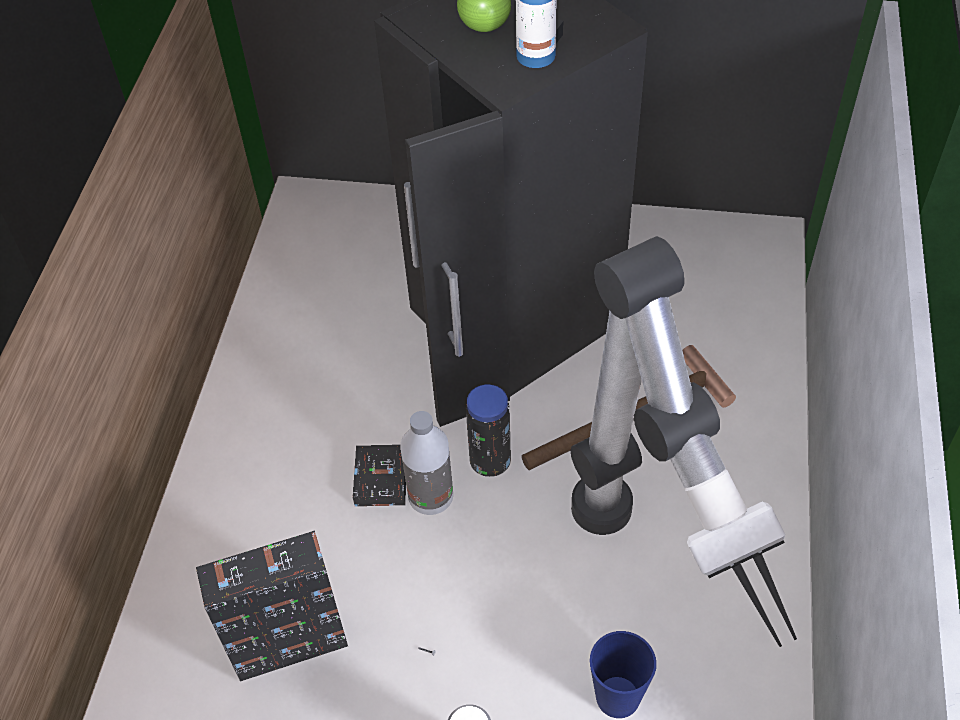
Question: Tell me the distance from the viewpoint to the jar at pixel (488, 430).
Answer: Approximately 1.64 m

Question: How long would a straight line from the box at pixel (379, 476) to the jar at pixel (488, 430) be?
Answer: Approximately 0.19 m

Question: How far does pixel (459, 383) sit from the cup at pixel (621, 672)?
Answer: Approximately 0.47 m

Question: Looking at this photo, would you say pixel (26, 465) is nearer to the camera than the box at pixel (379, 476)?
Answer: Yep

